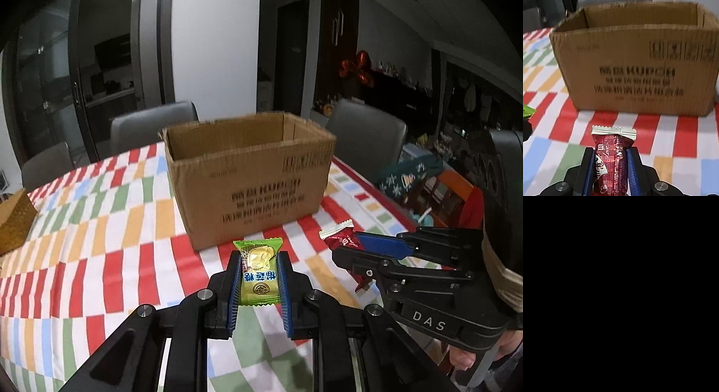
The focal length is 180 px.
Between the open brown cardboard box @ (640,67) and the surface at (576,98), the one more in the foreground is the open brown cardboard box @ (640,67).
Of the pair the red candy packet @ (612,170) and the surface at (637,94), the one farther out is the surface at (637,94).
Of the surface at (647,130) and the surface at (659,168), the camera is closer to the surface at (659,168).
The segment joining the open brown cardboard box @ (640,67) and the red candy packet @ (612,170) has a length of 16 centimetres.
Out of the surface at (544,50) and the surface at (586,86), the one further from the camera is the surface at (544,50).
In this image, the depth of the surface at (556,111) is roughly 33 centimetres.
